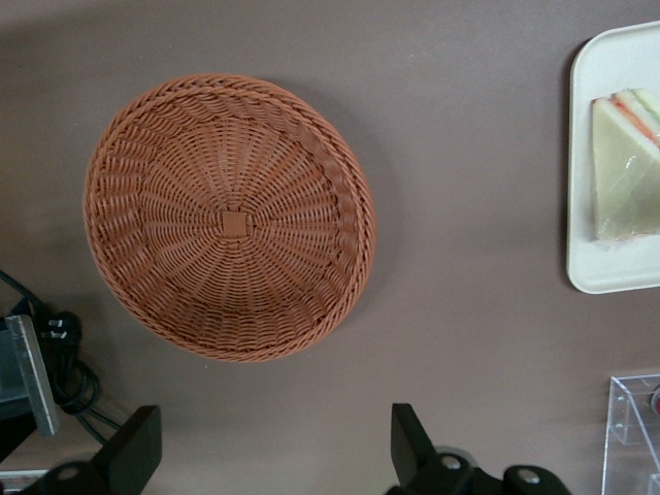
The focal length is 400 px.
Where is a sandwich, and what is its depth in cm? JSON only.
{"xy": [625, 170], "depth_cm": 38.7}
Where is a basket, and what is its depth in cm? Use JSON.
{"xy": [229, 217], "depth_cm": 42.5}
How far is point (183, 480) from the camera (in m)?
0.575
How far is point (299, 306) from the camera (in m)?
0.454
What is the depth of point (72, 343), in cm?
49.0
